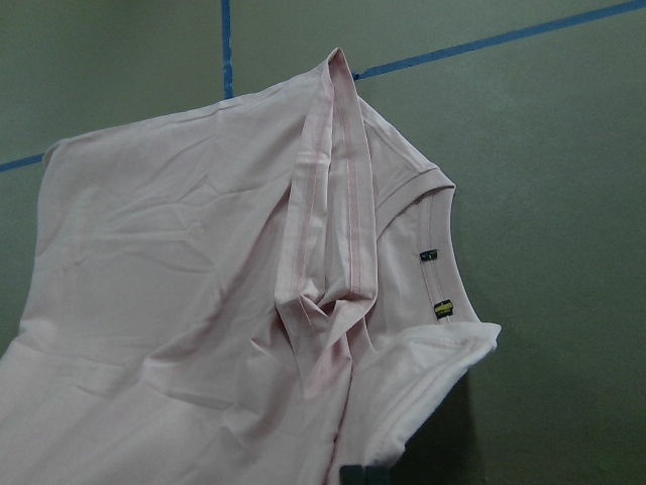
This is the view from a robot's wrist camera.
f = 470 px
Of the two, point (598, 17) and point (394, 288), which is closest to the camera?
Point (394, 288)
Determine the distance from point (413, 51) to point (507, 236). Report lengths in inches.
7.8 inches
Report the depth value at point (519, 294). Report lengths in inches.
12.5 inches
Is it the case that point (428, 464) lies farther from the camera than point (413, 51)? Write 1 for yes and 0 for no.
0
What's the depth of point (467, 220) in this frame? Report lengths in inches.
13.7 inches
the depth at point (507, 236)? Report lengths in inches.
13.2 inches
